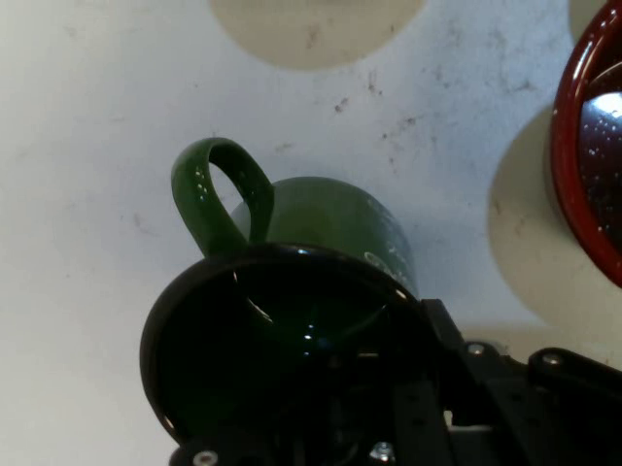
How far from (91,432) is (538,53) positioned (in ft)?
0.880

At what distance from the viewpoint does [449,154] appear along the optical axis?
0.786 ft

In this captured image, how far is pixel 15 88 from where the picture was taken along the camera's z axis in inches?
11.68

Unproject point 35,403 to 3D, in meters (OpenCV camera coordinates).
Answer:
(-0.142, 0.088, 0.305)

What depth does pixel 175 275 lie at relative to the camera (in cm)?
27.9

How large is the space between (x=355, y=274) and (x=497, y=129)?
4.83 inches

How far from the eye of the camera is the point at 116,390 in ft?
0.954

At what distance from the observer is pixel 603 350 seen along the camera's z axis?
228 millimetres

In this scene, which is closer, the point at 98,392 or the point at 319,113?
the point at 319,113

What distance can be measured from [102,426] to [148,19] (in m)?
0.198

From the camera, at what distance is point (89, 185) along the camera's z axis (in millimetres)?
288

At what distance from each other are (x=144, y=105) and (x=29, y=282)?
0.109 metres

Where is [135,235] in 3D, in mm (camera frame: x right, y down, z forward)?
(-84, 1, 283)

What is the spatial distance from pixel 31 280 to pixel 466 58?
0.764 feet

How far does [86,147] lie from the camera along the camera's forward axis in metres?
0.287

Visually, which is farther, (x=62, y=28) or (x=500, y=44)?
(x=62, y=28)

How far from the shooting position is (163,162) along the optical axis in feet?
0.906

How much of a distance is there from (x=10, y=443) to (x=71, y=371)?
0.057 meters

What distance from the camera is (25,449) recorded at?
1.012ft

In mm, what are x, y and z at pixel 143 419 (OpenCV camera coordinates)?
(-82, 91, 288)
